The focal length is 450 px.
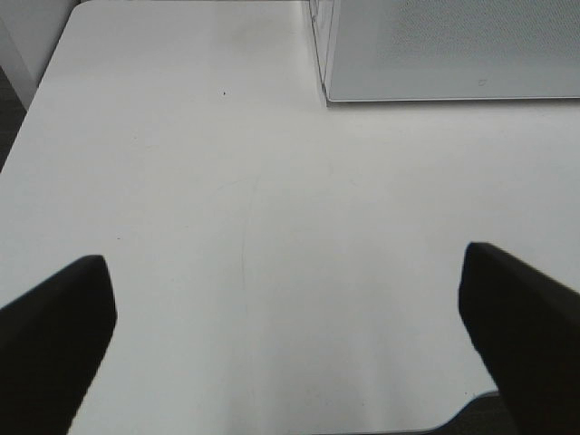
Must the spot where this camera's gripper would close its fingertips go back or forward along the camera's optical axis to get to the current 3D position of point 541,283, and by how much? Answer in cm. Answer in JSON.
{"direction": "back", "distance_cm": 2.5}

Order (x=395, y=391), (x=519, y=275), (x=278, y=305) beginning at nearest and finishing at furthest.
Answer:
(x=519, y=275), (x=395, y=391), (x=278, y=305)

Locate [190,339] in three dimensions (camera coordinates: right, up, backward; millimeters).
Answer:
(-80, -116, -368)

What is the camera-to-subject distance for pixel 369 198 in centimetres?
46.5

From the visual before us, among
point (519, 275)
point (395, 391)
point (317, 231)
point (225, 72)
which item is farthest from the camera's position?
point (225, 72)

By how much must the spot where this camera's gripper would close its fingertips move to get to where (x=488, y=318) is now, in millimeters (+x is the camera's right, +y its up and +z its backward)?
(48, 3, 12)

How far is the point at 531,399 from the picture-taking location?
0.094m

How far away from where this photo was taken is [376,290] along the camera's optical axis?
400 millimetres

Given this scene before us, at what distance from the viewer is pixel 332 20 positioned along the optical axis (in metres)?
0.460

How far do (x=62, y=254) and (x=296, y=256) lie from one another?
216mm

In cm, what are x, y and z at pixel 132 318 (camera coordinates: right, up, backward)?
(-13.1, -10.2, -37.9)

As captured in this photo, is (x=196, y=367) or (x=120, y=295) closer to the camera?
(x=196, y=367)

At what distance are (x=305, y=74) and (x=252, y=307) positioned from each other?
0.334m

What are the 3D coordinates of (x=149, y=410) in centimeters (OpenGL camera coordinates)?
(-10.3, -15.8, -33.5)

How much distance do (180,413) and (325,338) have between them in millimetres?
124

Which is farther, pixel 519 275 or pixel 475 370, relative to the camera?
pixel 475 370

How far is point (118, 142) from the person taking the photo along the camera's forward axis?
0.507 m

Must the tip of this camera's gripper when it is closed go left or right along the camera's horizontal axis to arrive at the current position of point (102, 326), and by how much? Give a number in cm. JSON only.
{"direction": "left", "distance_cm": 4.7}

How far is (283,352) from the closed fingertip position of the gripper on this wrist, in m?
0.260

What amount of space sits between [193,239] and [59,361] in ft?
1.102

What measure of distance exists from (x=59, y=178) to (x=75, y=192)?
0.030m

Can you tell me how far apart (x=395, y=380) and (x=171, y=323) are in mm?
187

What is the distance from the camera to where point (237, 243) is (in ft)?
1.401

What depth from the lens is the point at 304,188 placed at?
47.1cm

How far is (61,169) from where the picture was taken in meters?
0.481

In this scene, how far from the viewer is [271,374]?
35.2 centimetres

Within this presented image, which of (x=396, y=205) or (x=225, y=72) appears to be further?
(x=225, y=72)
